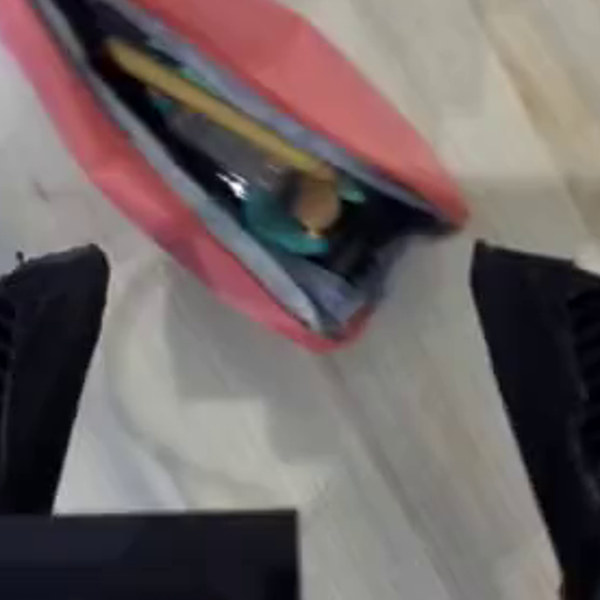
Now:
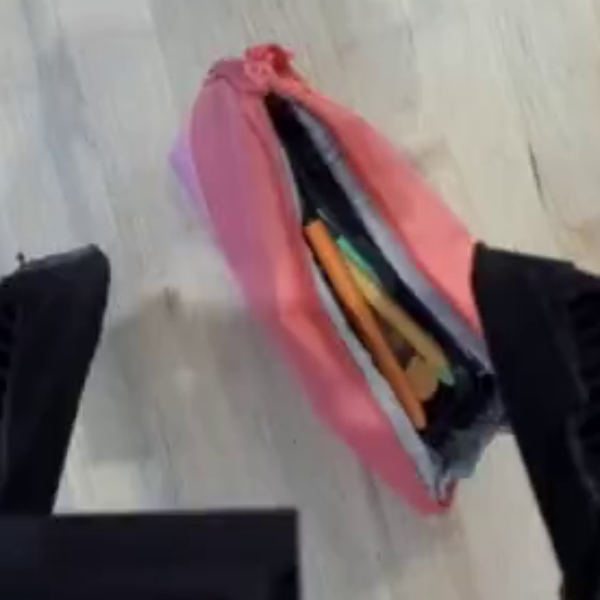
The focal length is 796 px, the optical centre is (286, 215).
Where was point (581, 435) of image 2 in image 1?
on the gripper
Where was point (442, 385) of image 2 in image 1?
[346, 204]
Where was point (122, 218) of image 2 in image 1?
out of view
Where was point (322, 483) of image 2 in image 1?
[256, 345]
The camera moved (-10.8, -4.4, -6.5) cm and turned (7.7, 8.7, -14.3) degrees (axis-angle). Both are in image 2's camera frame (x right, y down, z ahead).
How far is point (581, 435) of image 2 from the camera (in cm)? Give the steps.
Same point in image 1: it moves with the camera, so can't triangulate
Estimated depth ≈ 14.2 cm
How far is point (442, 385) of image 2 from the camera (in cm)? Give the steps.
Same point in image 1: (346, 204)
Lens distortion: small
Corrected for the turn = (346, 204) rotated by (-7.7, -8.7, 14.3) degrees = (213, 311)
Disparity in x = 213 - 442 = -229 px
Pixels from centre = 213 - 286 = -73 px
Depth = (focal length × move right - pixels from centre × move ahead) / disparity = (796 × (-10.8) - (-73) × (-6.5)) / (-229) = (-8596.8 - 474.5) / (-229) = -9071.3 / (-229) = 39.6 cm
